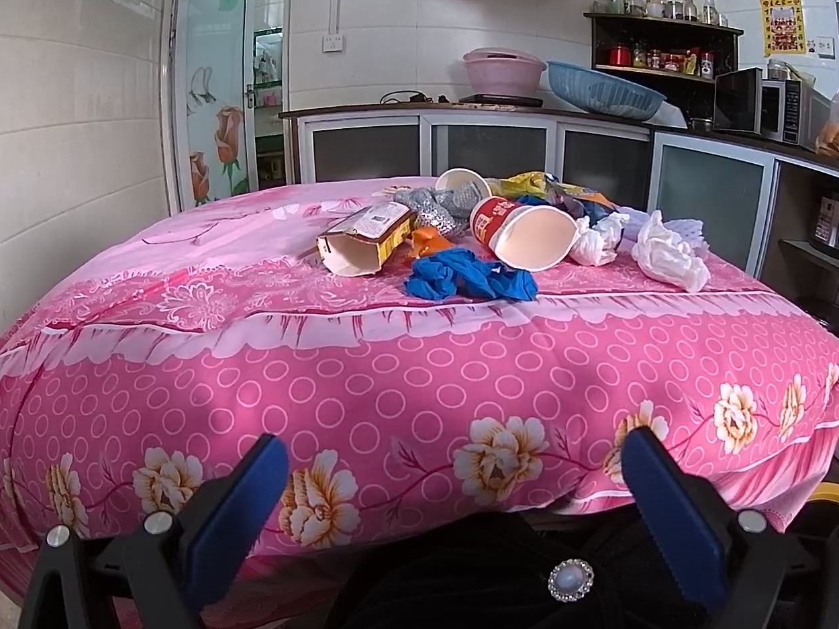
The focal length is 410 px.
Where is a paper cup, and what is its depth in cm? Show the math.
Position in the image: (527, 237)
Opposite edges: (470, 226), (572, 244)
Size in the image = √((572 − 470)² + (244 − 226)²) = 104 px
Actual size ≈ 9.9 cm
Distance from the camera = focal length × actual size / size in the image = 410 × 9.9 / 104 = 39.0 cm
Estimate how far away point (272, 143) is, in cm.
276.5
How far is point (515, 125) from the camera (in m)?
1.35
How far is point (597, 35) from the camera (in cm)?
171.9
